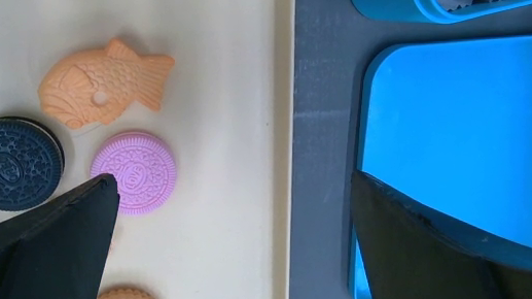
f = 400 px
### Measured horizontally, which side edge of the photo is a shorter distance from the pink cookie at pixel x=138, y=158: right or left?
left

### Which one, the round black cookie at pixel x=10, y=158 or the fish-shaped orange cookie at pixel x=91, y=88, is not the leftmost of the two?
the fish-shaped orange cookie

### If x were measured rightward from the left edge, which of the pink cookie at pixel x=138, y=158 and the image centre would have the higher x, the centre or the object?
the centre

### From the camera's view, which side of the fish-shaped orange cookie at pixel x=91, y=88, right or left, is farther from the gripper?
left

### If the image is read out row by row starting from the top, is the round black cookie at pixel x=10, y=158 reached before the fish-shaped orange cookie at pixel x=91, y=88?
no

